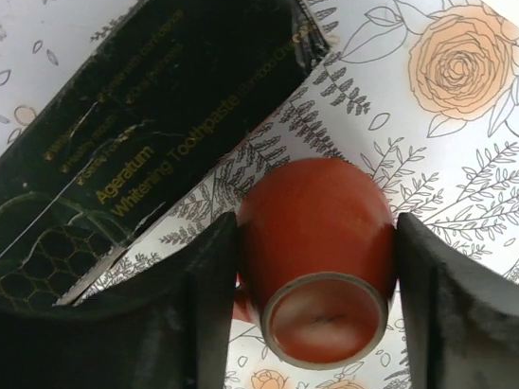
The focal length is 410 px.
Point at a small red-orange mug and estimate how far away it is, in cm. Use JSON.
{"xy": [315, 288], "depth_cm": 11.4}
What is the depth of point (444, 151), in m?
0.165
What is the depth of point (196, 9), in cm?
9.5
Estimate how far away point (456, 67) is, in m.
0.153
